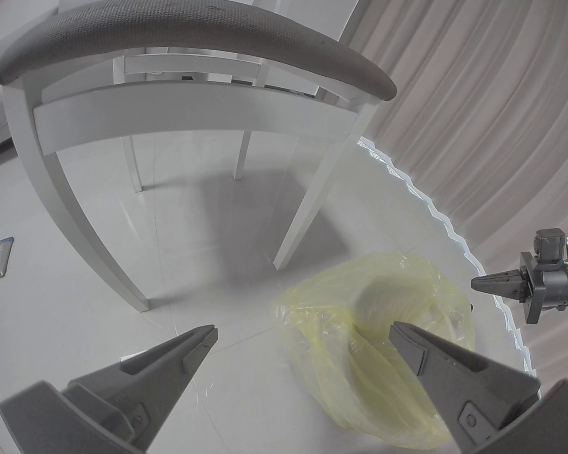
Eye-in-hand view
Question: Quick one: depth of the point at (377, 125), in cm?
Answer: Maybe 131.6 centimeters.

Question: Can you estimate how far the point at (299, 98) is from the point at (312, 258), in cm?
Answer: That's roughly 43.9 centimeters.

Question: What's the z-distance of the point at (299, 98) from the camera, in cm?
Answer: I'd estimate 15.8 centimeters.

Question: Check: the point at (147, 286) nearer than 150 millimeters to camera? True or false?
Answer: false

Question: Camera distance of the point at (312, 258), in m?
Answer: Roughly 0.536 meters from the viewpoint.

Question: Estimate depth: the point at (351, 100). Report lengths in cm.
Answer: Looks like 20.0 centimeters.

